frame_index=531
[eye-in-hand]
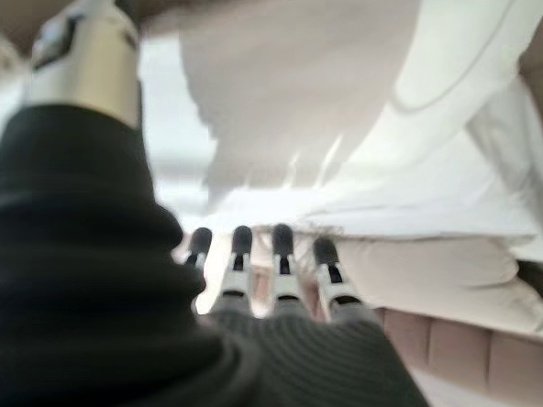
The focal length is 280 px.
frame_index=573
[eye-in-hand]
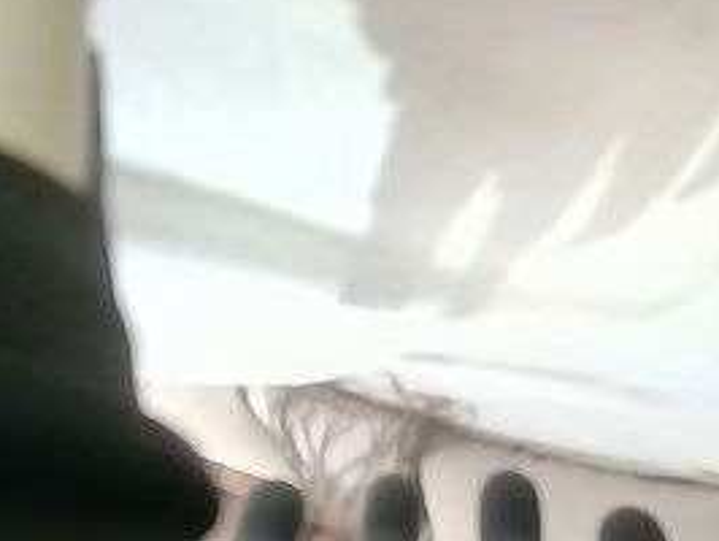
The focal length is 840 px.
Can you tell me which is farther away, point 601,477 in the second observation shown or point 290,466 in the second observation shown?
Point 290,466 in the second observation shown
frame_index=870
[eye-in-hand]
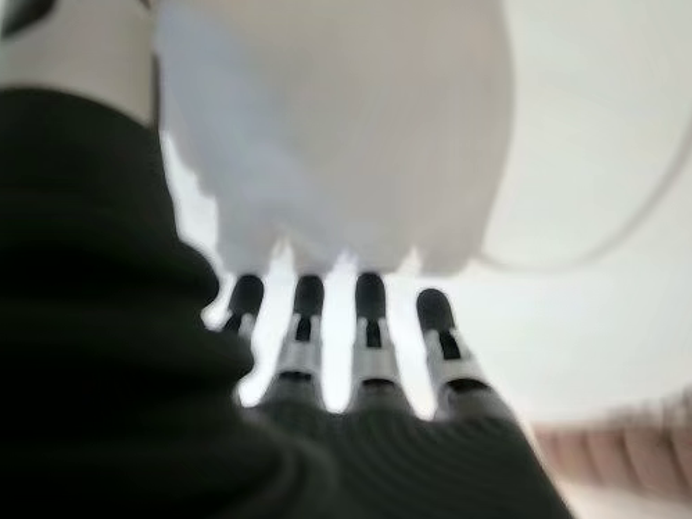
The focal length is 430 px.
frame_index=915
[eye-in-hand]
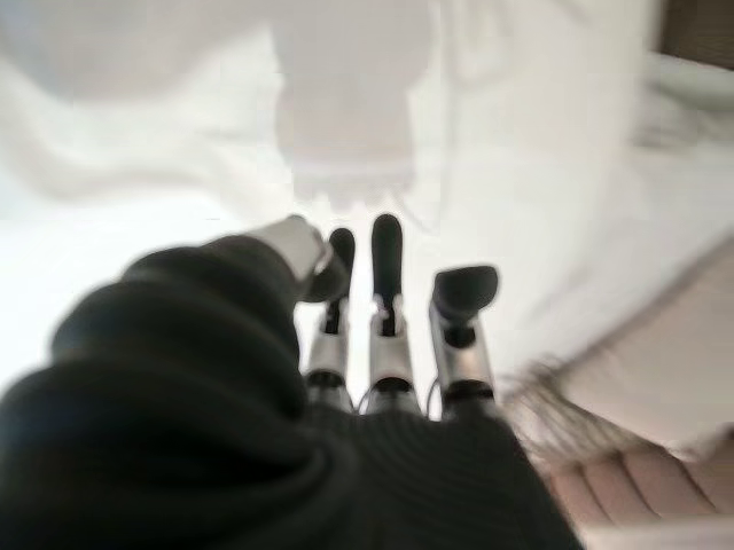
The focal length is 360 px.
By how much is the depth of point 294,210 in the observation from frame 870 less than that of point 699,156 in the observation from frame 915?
264 mm
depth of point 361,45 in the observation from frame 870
94 mm
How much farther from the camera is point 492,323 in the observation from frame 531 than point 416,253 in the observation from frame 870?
766 mm
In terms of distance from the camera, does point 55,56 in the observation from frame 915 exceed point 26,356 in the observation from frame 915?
No
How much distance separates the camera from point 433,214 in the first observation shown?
726 mm
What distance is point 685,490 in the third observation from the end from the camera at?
904 mm
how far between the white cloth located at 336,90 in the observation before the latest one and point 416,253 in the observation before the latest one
67 mm
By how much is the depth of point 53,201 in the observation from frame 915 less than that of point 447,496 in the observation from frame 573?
940 mm
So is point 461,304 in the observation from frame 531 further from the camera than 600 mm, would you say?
Yes
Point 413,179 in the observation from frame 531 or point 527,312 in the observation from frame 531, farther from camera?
Point 527,312 in the observation from frame 531
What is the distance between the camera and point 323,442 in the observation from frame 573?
1239 mm
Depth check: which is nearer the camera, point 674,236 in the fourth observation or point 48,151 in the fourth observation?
Point 48,151 in the fourth observation
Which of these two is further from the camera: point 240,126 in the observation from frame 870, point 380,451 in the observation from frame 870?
Point 240,126 in the observation from frame 870
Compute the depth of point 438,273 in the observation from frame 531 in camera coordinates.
891 mm
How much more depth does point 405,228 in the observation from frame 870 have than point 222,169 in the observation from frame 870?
23 mm
